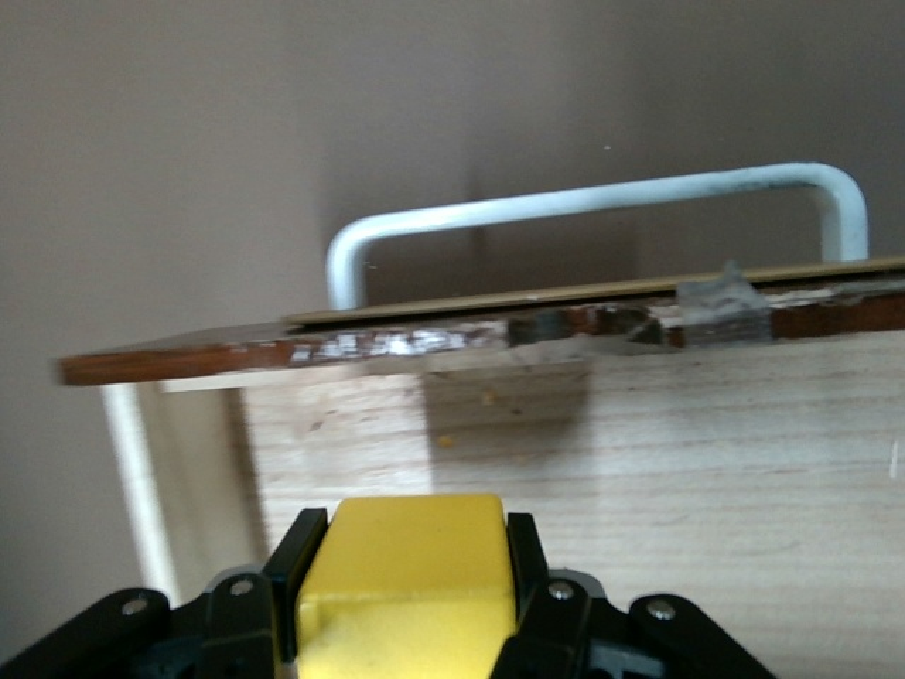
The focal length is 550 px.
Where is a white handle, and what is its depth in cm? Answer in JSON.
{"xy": [840, 198], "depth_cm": 15.4}
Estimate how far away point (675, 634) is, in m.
0.099
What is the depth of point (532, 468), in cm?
22.2
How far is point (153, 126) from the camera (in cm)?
32.9
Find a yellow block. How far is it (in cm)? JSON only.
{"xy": [406, 594], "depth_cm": 11.8}
